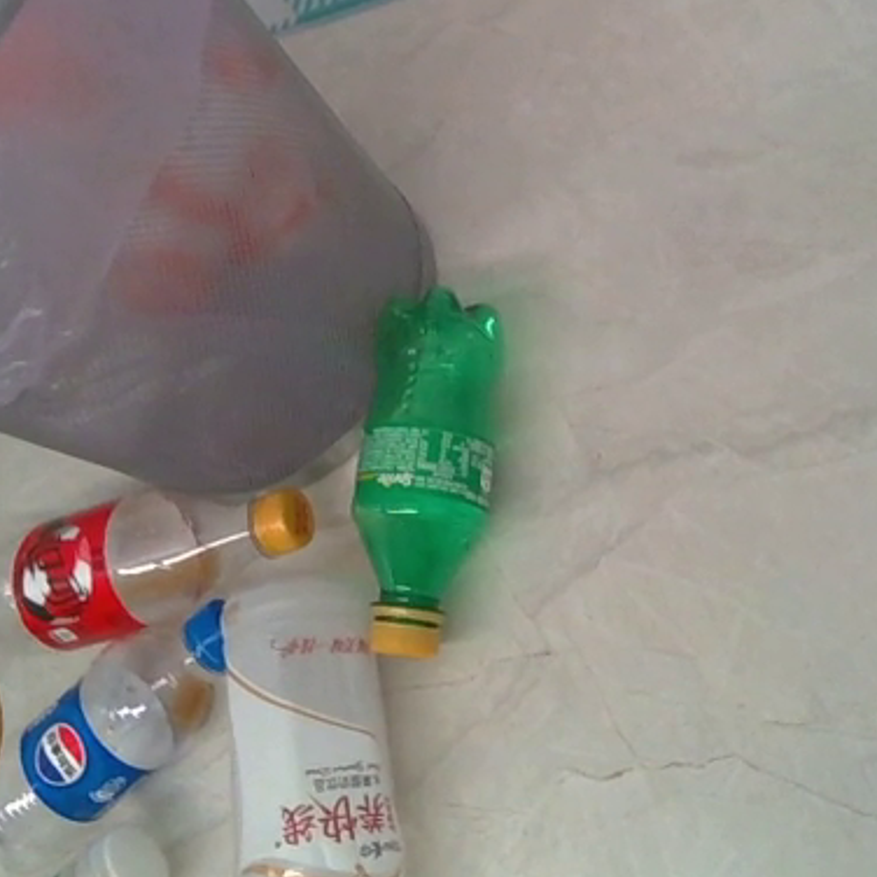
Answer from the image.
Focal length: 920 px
Suppose the green bottle at (421, 504) leans over sideways onto the blue cap at (204, 628). Which side of the green bottle at (421, 504) should be propped, left or right, camera's view? -> left
If I nudge the green bottle at (421, 504) closer to the blue cap at (204, 628), which way does it travel in the photo, left or right? -> left
In top-left-origin pixel coordinates, would checking whether the y of the green bottle at (421, 504) is below the y of the white-labelled bottle at (318, 812) numerically return true? -> yes
If the image were displayed upside down on a monitor, which of the white-labelled bottle at (318, 812) or the blue cap at (204, 628) would a viewer see further up the screen? -> the white-labelled bottle
